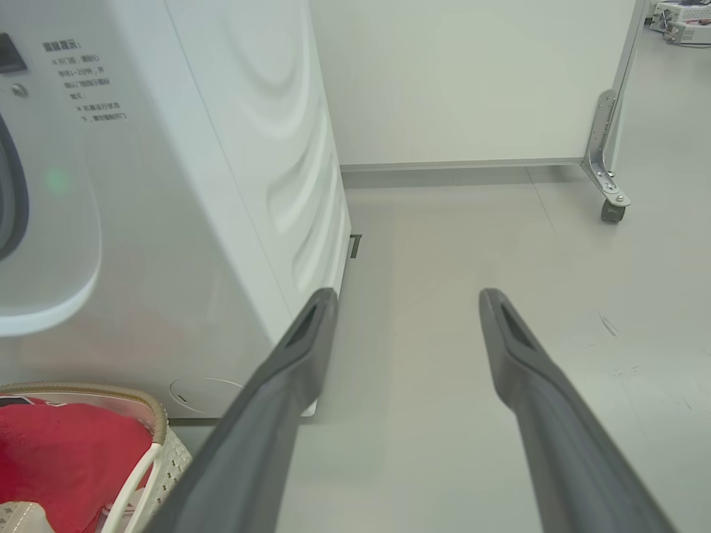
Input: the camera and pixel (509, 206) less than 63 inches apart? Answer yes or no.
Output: yes
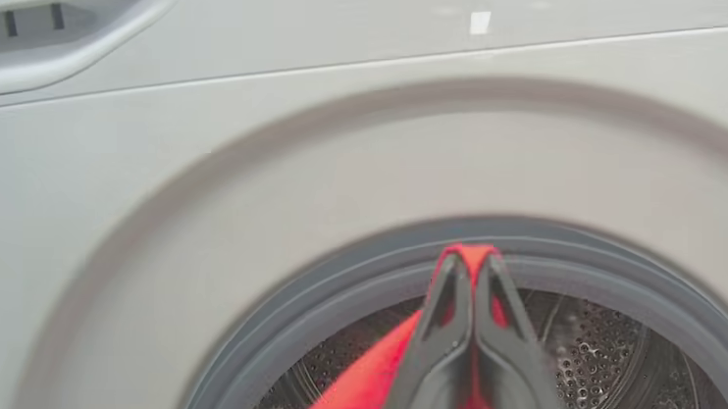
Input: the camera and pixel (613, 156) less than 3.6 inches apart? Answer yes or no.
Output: no
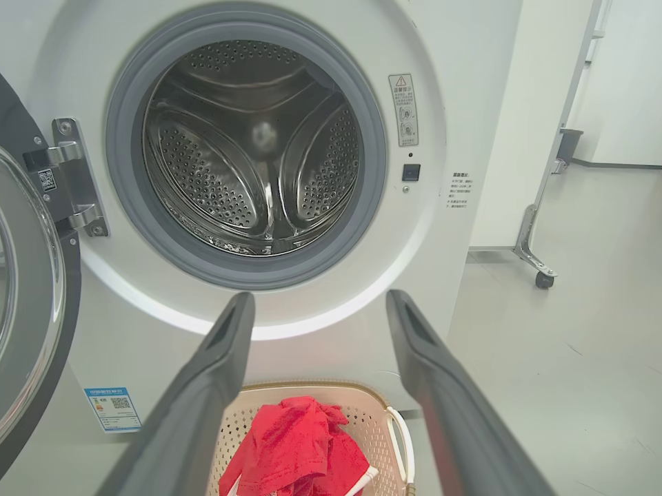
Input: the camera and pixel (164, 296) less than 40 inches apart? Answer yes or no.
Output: yes
